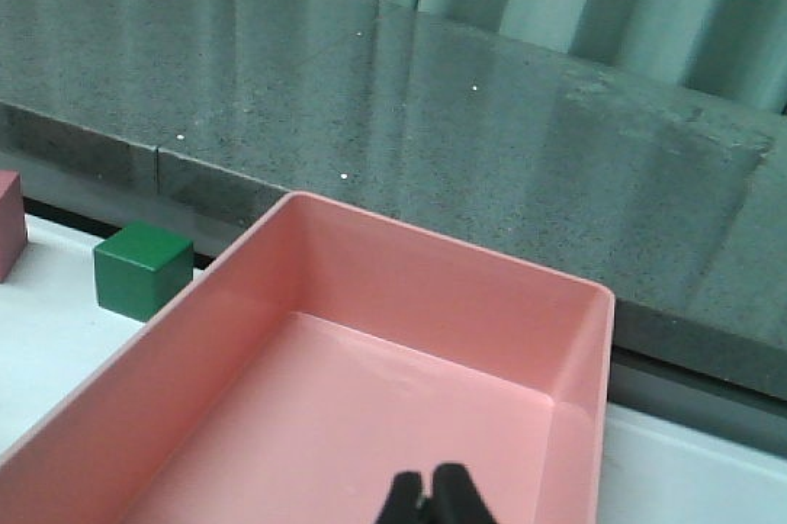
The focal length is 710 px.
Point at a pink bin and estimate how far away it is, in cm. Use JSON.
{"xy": [328, 433], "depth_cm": 46.3}
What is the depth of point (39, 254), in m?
0.55
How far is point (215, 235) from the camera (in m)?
0.56
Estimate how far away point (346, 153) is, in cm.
59.8
